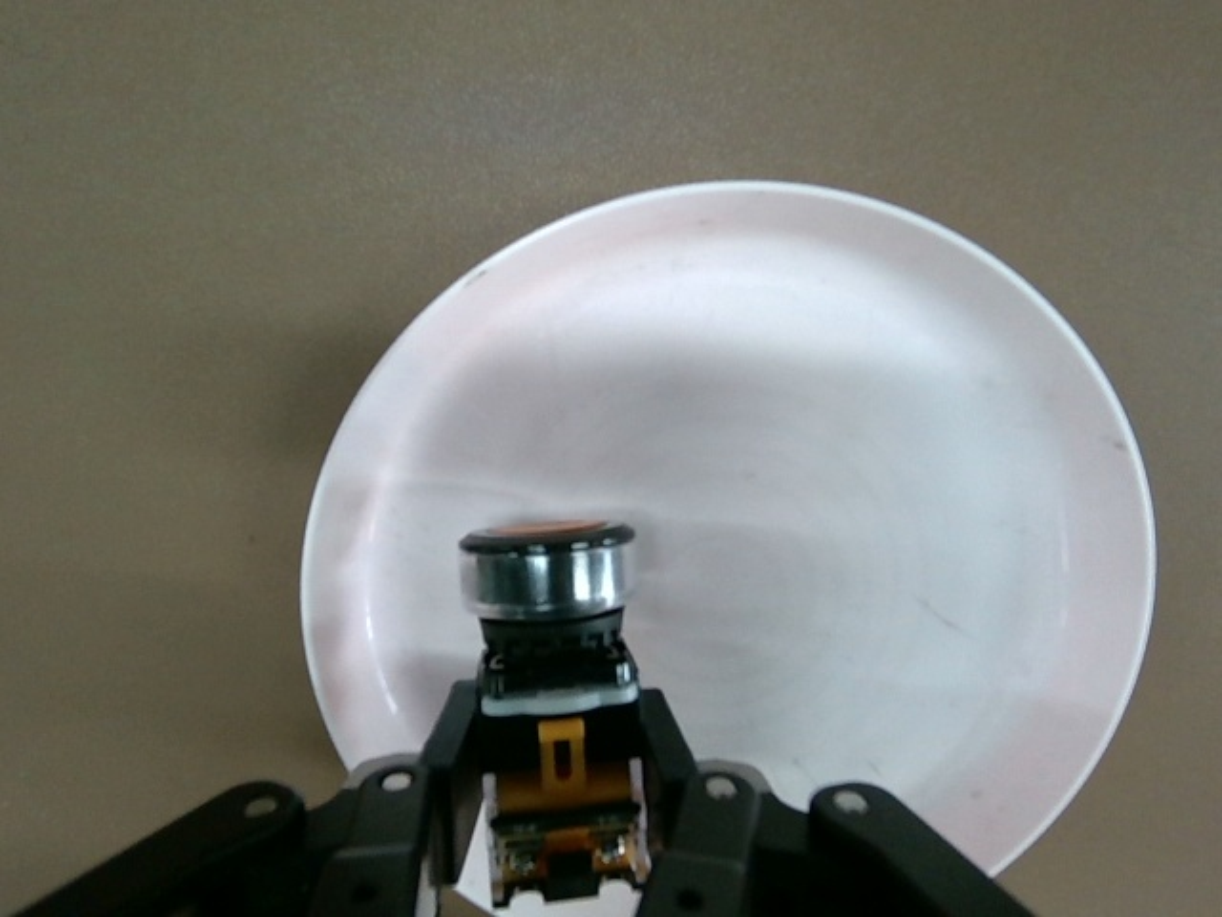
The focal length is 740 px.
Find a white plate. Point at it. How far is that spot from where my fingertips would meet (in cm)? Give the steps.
Where the fingertips would meet: at (567, 730), depth ≈ 16.4 cm
White plate: at (867, 459), depth ≈ 16.9 cm
Forward = object depth − fingertip depth = 16.9 − 16.4 = 0.5 cm
Right of the fingertips ≈ 6.9 cm
Down from the fingertips ≈ -6.0 cm
Straight-line distance = √(forward² + right² + down²) = √(0.5² + 6.9² + (-6.0)²) = 9.2 cm
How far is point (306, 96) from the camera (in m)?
0.154
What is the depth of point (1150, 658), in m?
0.187
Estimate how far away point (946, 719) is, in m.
0.185
